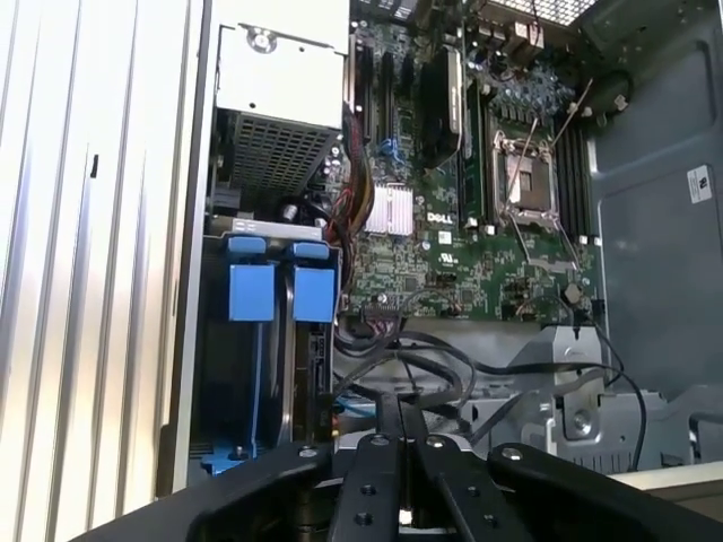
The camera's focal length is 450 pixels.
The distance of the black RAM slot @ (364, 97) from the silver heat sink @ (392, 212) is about 11 centimeters.
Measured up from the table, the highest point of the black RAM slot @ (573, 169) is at 6 centimeters.
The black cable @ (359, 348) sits 36 centimeters from the camera.
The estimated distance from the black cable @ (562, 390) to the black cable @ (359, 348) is 15 centimeters.
